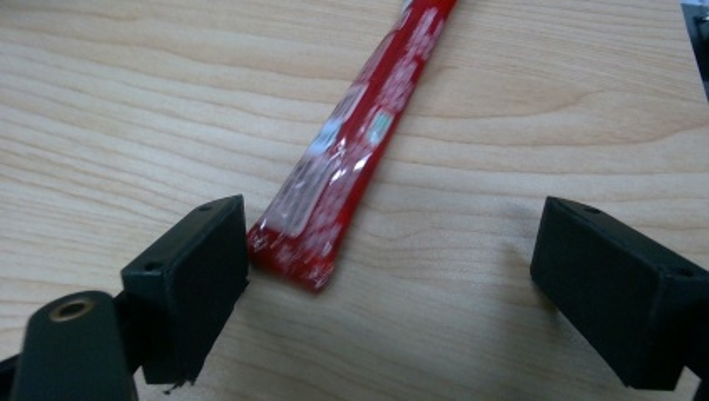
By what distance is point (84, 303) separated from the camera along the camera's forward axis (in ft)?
0.197

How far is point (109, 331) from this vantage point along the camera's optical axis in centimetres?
5.4

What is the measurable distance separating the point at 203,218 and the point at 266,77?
0.079 meters

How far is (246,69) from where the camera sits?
141 millimetres

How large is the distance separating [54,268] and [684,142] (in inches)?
7.91

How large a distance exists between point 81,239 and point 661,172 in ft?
0.594

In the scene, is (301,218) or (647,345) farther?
(301,218)

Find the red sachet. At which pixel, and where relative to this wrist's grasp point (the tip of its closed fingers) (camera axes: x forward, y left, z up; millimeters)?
[351, 151], offset (-1, 9, 22)

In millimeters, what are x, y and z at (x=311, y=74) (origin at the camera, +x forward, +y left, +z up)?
(139, 16, 48)

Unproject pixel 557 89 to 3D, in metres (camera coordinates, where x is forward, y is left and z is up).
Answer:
(0.132, -0.075, 0.041)

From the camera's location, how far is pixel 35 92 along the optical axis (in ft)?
0.449

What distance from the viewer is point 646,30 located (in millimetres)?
146

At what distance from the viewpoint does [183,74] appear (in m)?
0.140

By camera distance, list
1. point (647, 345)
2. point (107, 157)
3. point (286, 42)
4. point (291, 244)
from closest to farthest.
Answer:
point (647, 345) < point (291, 244) < point (107, 157) < point (286, 42)

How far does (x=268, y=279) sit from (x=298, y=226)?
17 mm

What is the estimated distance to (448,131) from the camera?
0.408 ft

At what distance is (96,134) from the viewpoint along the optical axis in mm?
127

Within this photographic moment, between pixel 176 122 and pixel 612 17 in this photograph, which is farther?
pixel 612 17
